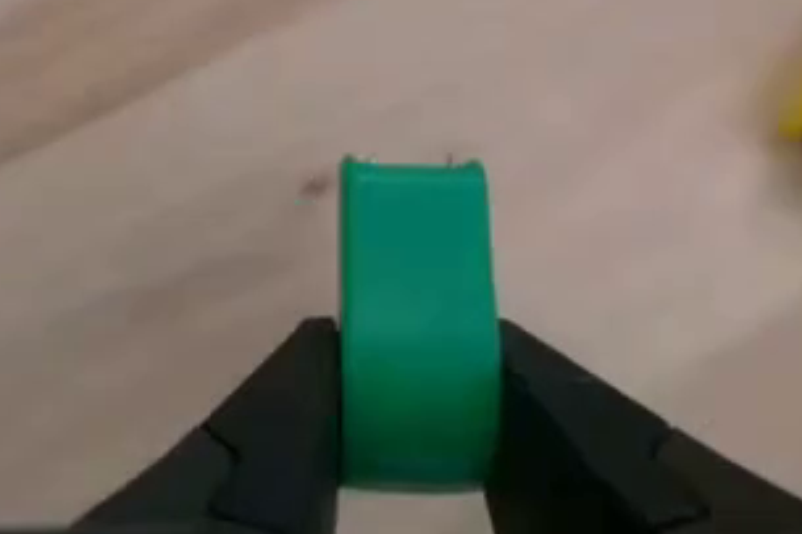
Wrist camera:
What is the longest dimension of the green stapler at (414, 322)?
Probably 3.6 centimeters.

Need depth of the green stapler at (414, 322) from the camera.
9.2 centimeters.

To grasp the green stapler at (414, 322), what opening width is needed?
Best guess: 1.7 centimeters.

